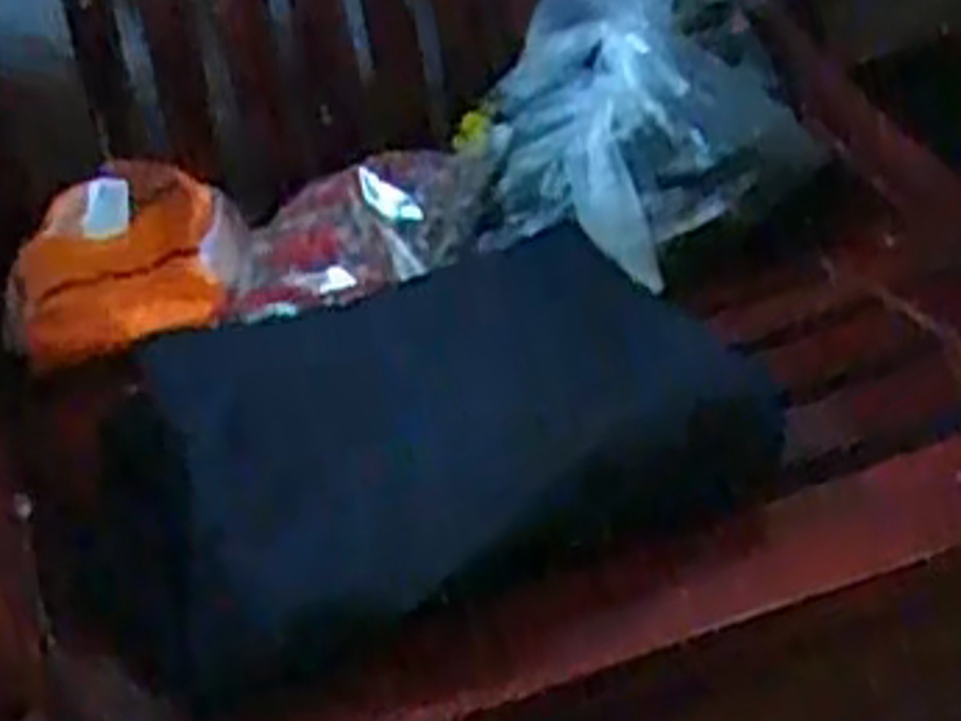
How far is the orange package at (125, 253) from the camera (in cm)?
95.8
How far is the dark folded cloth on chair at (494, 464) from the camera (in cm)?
78.4
